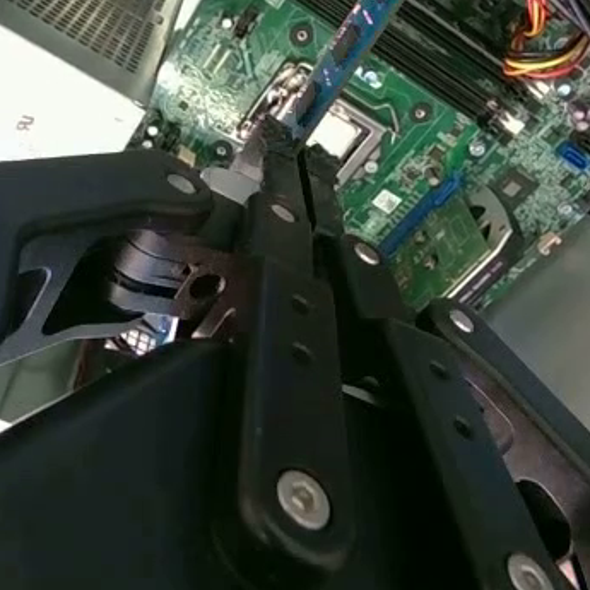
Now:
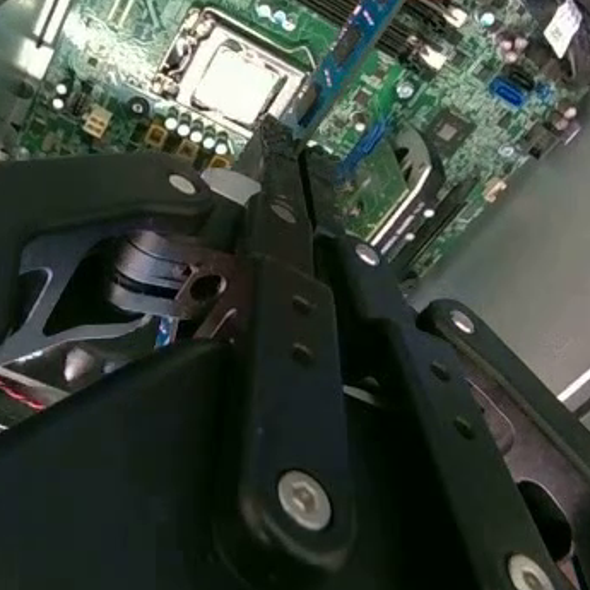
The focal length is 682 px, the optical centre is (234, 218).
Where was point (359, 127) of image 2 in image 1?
[433, 181]
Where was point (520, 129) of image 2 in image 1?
[580, 189]
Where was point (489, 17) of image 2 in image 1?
[566, 89]
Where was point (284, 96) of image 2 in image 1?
[364, 148]
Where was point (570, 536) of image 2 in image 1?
on the gripper
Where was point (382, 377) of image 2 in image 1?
on the gripper
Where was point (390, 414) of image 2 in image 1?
on the gripper
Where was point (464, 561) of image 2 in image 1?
on the gripper
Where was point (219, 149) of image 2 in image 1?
hidden
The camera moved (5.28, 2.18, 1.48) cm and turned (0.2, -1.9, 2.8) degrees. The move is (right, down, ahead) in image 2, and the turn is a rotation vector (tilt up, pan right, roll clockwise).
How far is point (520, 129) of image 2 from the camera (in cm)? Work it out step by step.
Same point in image 1: (580, 189)
Lens distortion: small
Corrected for the turn = (580, 189) rotated by (-0.2, 1.9, -2.8) degrees = (607, 173)
Parallax in x = 607 - 520 = 87 px
Pixels from centre = 607 - 234 = 373 px
Depth = (focal length * move right - pixels from centre * move ahead) / parallax = (682 * 5.28 - 373 * 1.48) / 87 = (3600.96 - 552.04) / 87 = 3048.92 / 87 = 35.0 cm
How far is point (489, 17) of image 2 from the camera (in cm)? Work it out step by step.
Same point in image 1: (566, 89)
Lens distortion: small
Corrected for the turn = (566, 89) rotated by (-0.2, 1.9, -2.8) degrees = (587, 72)
Parallax in x = 587 - 489 = 98 px
Pixels from centre = 587 - 234 = 353 px
Depth = (focal length * move right - pixels from centre * move ahead) / parallax = (682 * 5.28 - 353 * 1.48) / 98 = (3600.96 - 522.44) / 98 = 3078.52 / 98 = 31.4 cm
